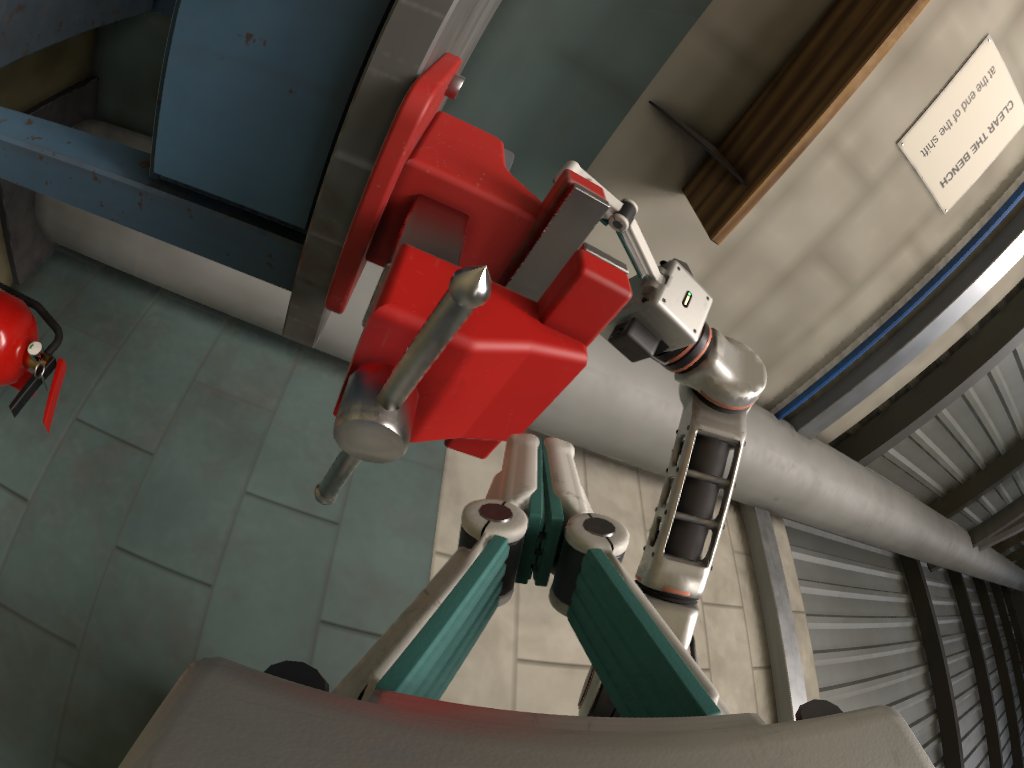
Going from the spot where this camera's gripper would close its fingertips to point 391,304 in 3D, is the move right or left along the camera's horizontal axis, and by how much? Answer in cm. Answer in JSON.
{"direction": "left", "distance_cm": 5.2}

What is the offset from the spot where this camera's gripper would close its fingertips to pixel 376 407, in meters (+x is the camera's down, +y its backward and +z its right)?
(-0.026, -0.002, -0.057)

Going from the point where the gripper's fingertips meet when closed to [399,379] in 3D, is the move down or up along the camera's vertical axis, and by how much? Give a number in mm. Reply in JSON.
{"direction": "up", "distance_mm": 36}

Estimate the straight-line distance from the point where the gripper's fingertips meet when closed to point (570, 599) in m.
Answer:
0.055

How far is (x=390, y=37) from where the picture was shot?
0.203 metres

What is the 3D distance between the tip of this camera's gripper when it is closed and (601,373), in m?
0.979

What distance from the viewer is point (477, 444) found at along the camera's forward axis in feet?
0.911

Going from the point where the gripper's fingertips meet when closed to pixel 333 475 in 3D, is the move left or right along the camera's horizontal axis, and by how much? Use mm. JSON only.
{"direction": "left", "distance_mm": 90}

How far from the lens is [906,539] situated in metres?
1.836

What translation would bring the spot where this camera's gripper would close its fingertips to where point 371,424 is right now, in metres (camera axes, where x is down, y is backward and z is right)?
(-0.021, 0.001, -0.058)

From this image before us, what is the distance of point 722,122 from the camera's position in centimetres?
83.0

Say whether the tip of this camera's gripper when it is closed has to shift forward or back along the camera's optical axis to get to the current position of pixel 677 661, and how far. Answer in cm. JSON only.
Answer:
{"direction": "back", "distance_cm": 9.2}

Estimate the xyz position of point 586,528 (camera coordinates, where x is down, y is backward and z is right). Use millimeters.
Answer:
(36, -118, 19)

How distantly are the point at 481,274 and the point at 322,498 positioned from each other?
0.154 metres

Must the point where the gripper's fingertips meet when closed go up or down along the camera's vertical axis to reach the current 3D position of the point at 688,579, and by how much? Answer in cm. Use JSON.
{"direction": "down", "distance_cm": 15.3}

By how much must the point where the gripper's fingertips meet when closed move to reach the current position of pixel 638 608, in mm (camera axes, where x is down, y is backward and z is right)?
(12, 77, 18)

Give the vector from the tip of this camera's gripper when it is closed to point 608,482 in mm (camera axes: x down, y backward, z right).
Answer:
(241, -1163, 262)

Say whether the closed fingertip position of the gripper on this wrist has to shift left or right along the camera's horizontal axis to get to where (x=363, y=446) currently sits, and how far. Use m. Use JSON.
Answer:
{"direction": "left", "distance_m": 0.065}

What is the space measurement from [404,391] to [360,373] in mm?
29
